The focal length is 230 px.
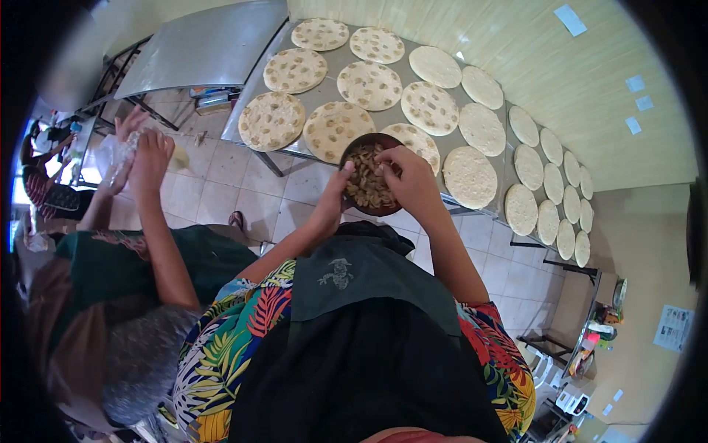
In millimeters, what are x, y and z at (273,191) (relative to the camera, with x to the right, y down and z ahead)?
(-516, -254, 1300)

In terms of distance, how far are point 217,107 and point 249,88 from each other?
3.037 ft

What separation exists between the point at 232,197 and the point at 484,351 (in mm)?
1470

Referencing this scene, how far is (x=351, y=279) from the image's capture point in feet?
0.800

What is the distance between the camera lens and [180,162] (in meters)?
0.331

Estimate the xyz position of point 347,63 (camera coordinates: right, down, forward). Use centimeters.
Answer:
(-3.6, -57.3, 61.0)

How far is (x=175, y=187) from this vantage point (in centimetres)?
120.7

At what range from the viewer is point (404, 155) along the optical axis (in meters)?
0.312

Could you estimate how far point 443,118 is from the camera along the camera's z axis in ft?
2.020

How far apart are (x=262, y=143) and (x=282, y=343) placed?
1.803 ft

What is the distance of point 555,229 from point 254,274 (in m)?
1.161

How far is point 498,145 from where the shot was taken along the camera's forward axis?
25.26 inches

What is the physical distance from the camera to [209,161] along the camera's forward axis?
4.104ft

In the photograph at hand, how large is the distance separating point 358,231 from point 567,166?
1171 mm

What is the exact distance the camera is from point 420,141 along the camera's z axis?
24.02 inches

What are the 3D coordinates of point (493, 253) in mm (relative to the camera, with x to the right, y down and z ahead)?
(1008, 153, 1473)

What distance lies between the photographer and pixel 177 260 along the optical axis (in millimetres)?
297
